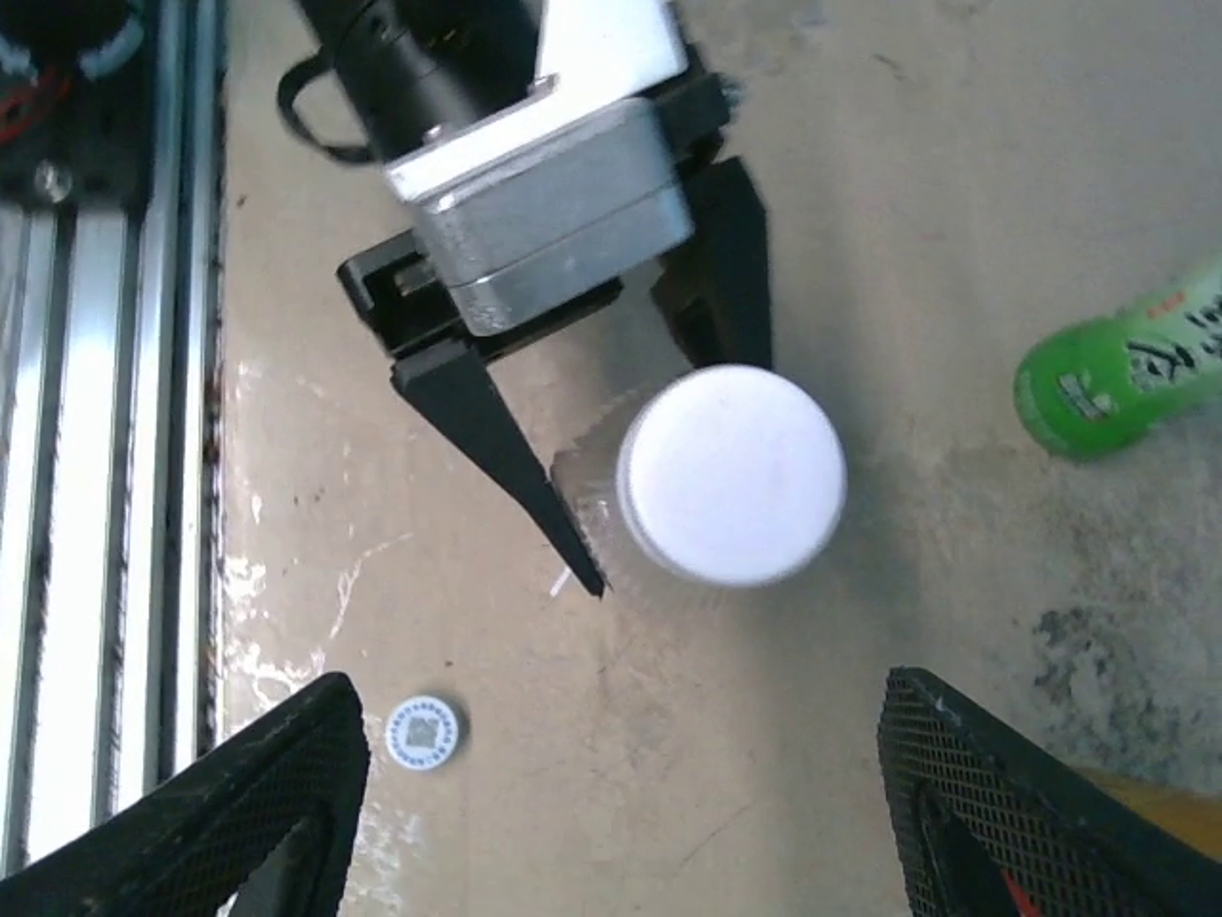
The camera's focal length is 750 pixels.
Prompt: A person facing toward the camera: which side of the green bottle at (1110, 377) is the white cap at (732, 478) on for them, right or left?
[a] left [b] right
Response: b

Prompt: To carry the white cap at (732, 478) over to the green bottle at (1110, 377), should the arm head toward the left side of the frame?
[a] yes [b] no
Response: b

